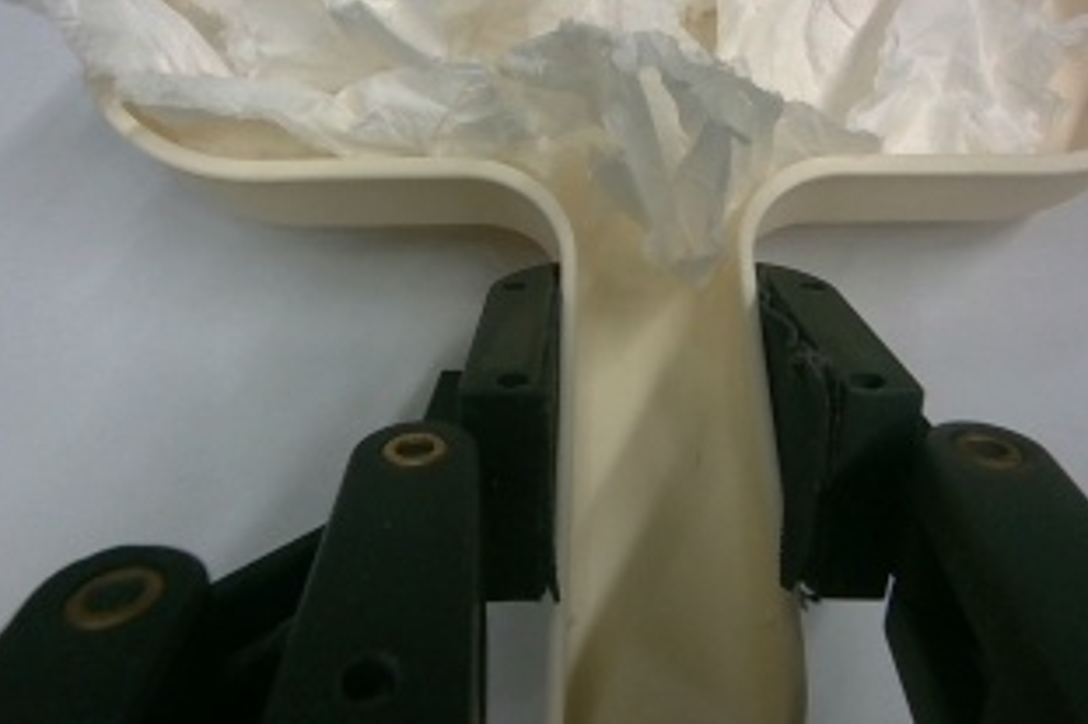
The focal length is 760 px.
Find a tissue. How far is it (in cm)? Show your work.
Pixel: (439, 22)
Endpoints: (106, 80), (1058, 80)
Apparent size = 1058 - 106 = 952 px
Real size: about 13.7 cm
Depth = focal length * real size / apparent size = 760 * 13.7 / 952 = 10.9 cm
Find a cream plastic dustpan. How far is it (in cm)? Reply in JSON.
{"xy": [673, 617], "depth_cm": 8.2}
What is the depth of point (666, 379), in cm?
9.5
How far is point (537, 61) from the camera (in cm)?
9.8
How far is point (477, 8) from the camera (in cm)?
12.0
